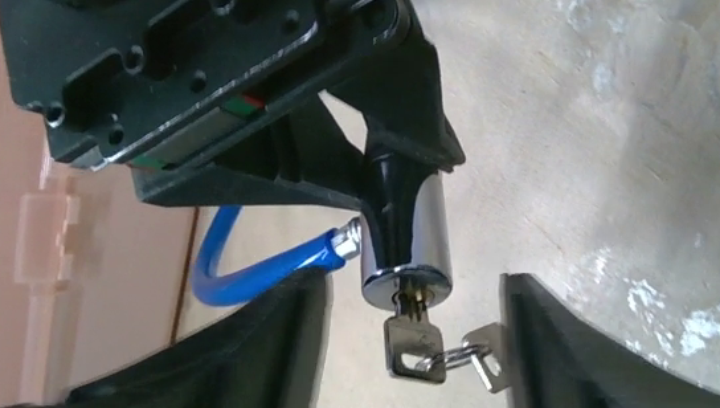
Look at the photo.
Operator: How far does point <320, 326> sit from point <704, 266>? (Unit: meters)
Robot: 0.140 metres
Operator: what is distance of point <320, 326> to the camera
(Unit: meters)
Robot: 0.136 metres
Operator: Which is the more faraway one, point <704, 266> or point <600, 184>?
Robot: point <600, 184>
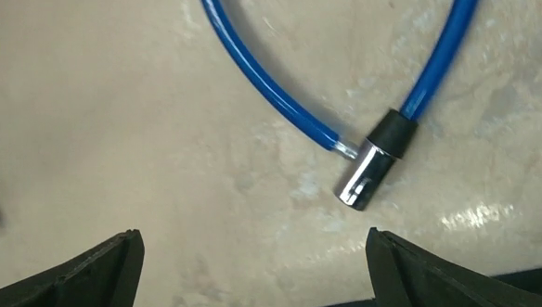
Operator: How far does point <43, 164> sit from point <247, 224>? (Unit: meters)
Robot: 0.218 metres
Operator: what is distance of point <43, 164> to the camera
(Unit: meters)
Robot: 0.376 metres
